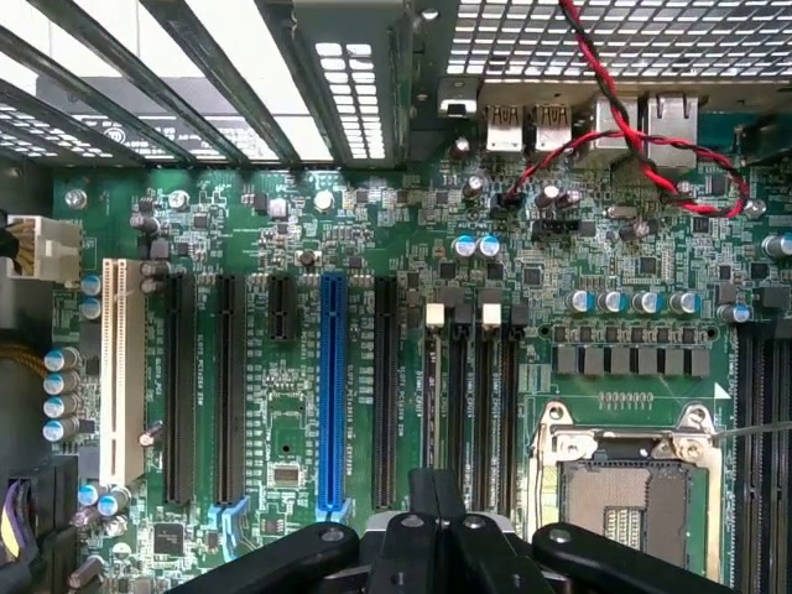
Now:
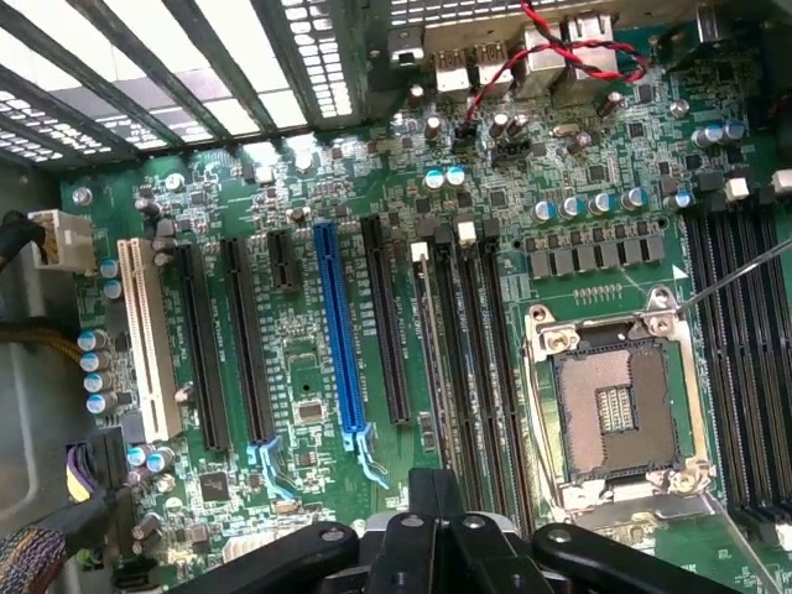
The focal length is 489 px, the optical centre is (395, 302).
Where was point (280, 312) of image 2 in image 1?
[271, 362]
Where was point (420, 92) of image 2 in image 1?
[465, 146]
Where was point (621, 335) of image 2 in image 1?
[644, 452]
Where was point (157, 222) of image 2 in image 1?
[153, 240]
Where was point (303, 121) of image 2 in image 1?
[329, 157]
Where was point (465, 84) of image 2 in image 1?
[518, 147]
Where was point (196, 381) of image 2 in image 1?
[166, 423]
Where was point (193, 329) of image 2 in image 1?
[172, 367]
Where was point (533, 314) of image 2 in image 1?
[550, 412]
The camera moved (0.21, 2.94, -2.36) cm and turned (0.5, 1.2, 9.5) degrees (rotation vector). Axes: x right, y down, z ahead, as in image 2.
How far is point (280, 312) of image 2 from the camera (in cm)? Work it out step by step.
Match in image 1: (271, 362)
Lens distortion: small
Corrected for the turn = (271, 362) rotated by (-0.5, -1.2, -9.5) degrees = (272, 387)
Shift in y = 387 - 312 = 75 px
Pixels from centre = 387 - 302 = 85 px
Depth = (focal length * move down - pixels from centre * move ahead) / shift = (489 * 2.94 - 85 * (-2.36)) / 75 = (1437.66 - (-200.6)) / 75 = 1638.26 / 75 = 21.8 cm
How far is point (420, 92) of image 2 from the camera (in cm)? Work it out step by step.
Match in image 1: (465, 146)
Lens distortion: small
Corrected for the turn = (465, 146) rotated by (-0.5, -1.2, -9.5) degrees = (428, 142)
Shift in y = 142 - 92 = 50 px
Pixels from centre = 142 - 302 = -160 px
Depth = (focal length * move down - pixels from centre * move ahead) / shift = (489 * 2.94 - (-160) * (-2.36)) / 50 = (1437.66 - 377.6) / 50 = 1060.06 / 50 = 21.2 cm
